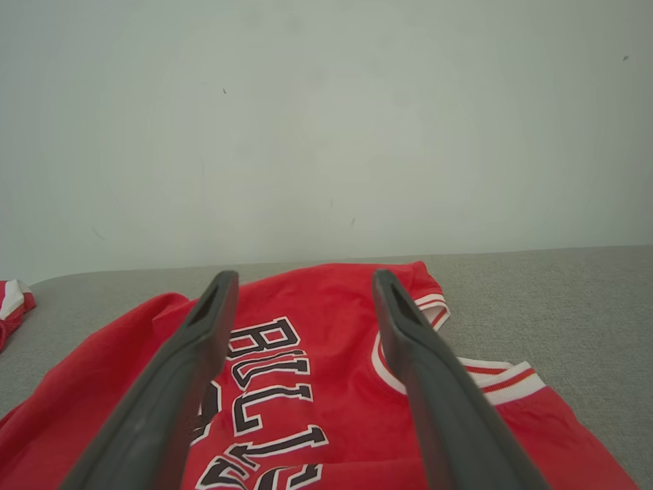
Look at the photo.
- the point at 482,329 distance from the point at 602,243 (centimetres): 36
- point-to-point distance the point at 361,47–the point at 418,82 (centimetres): 9
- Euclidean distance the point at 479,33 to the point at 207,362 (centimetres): 51
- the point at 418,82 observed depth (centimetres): 46
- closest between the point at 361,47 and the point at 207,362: point at 207,362
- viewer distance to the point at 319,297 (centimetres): 28
